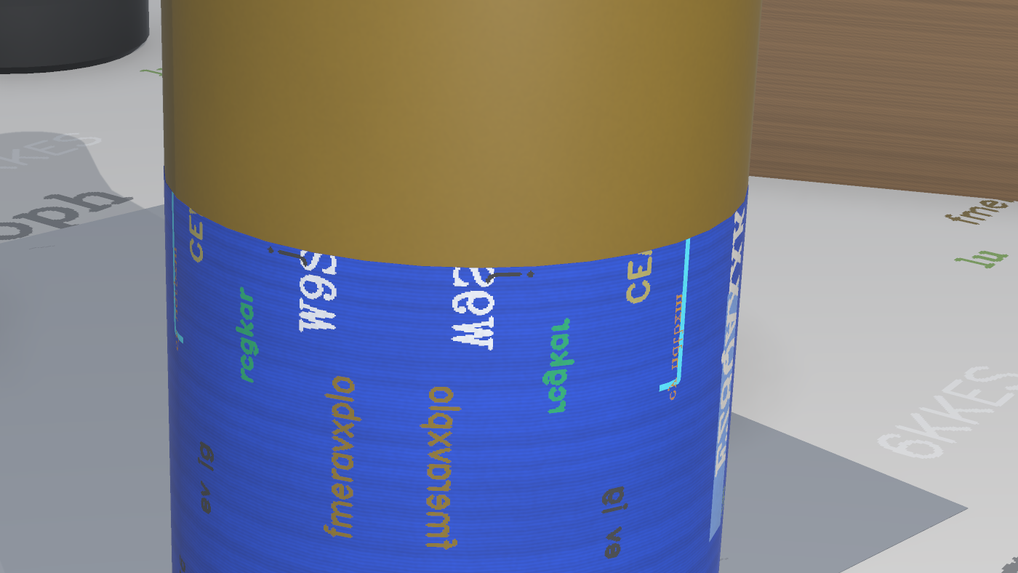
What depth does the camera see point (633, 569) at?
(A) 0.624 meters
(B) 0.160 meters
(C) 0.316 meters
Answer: C
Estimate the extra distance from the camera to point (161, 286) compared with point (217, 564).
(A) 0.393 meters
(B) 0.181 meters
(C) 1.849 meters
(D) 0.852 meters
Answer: A
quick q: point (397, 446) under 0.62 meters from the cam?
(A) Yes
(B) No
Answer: A
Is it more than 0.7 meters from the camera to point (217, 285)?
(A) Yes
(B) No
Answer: B
